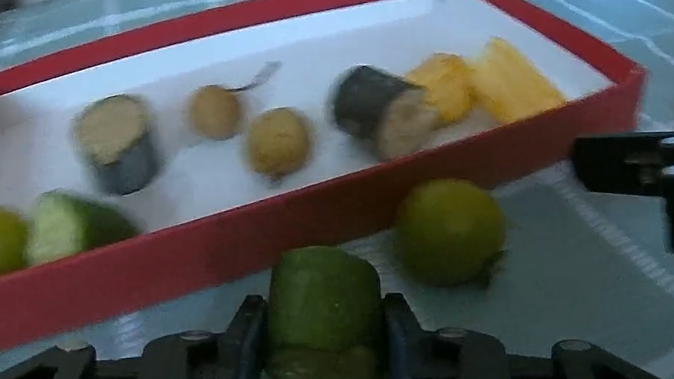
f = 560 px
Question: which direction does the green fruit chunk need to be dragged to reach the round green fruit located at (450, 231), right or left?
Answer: Right.

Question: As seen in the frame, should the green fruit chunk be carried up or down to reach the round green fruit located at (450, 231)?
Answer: Up.

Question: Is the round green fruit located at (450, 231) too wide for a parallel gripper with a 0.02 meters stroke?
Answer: Yes.

